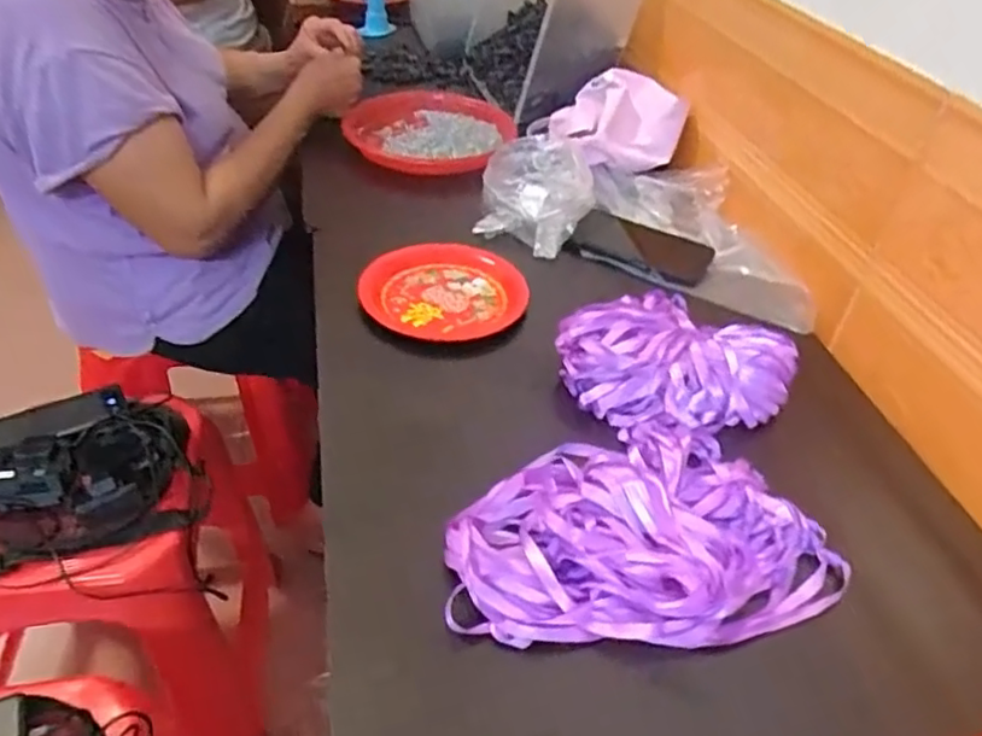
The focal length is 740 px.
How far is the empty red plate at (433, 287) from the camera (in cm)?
77.3
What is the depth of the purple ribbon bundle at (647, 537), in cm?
52.6
